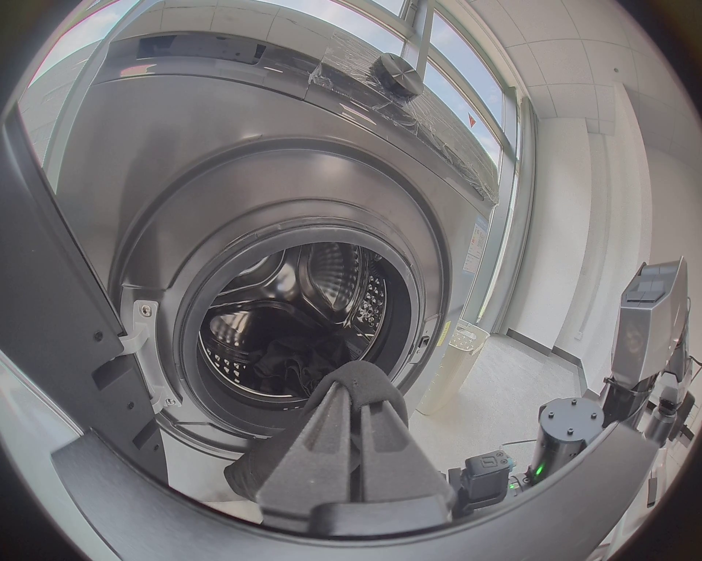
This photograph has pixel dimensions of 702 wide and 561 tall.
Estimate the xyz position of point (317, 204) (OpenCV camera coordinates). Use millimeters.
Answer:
(-30, -69, 165)

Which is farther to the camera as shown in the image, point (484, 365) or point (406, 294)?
point (484, 365)

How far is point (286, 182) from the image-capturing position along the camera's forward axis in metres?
0.145

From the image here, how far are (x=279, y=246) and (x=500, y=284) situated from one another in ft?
7.129

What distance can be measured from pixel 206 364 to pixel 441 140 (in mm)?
413

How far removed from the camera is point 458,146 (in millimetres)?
210

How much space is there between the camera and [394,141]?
168 millimetres

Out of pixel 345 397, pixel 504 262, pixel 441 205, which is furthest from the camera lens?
pixel 504 262

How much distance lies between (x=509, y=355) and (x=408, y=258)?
6.297 feet

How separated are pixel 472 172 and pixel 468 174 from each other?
0.011 metres

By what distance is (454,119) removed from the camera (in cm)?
20.5

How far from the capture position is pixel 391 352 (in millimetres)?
319

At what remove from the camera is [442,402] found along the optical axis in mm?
676

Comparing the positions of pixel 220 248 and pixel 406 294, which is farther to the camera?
pixel 406 294

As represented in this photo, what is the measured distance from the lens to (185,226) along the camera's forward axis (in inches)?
4.54

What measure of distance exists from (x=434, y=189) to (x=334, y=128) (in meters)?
0.145

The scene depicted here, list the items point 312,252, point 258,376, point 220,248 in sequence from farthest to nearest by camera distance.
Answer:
point 312,252, point 258,376, point 220,248

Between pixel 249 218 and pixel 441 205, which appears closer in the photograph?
pixel 249 218

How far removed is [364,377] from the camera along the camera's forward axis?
8.1 centimetres

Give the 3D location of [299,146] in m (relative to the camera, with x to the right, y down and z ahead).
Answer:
(-0.043, -0.112, 0.136)

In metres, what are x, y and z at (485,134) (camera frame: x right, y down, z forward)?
(1.215, -1.312, 1.216)

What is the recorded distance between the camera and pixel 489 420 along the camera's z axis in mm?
636
